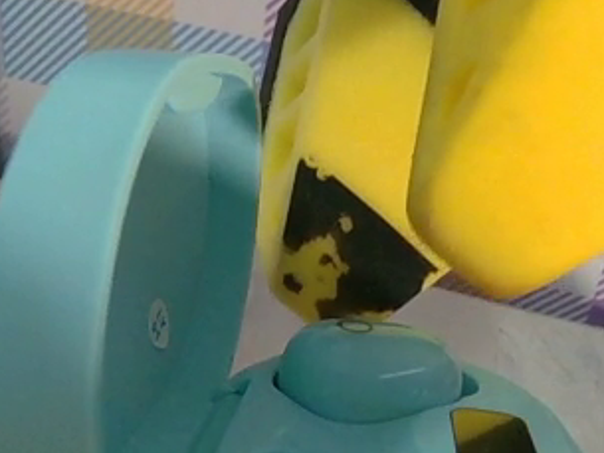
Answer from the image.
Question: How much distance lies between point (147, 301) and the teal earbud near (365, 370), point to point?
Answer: 2.3 centimetres

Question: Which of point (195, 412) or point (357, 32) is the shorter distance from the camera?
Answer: point (195, 412)

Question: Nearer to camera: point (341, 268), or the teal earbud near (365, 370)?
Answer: the teal earbud near (365, 370)

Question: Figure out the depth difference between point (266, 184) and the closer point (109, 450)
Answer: 5.4 centimetres

